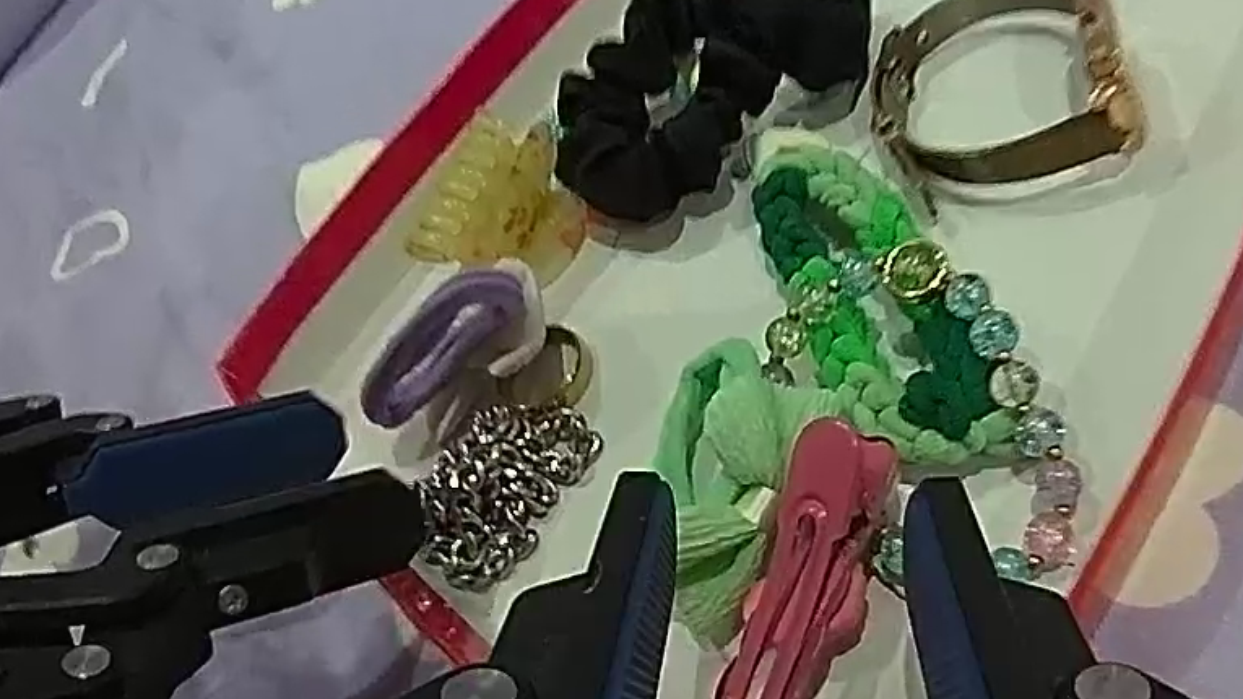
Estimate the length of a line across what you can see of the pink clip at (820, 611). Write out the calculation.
True size: about 1.9 cm
Edge pixels: (753, 589), (864, 626)
Size in the image = sqrt((864 - 753)^2 + (626 - 589)^2) = 117 px
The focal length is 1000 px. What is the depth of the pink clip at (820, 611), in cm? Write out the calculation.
Depth = focal length * true size / size in the image = 1000 * 1.9 / 117 = 16.2 cm
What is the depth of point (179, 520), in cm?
13.0
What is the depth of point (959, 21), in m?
0.231
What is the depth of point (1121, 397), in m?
0.164
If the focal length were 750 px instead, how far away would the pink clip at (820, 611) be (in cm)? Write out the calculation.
Depth = focal length * true size / size in the image = 750 * 1.9 / 117 = 12.2 cm
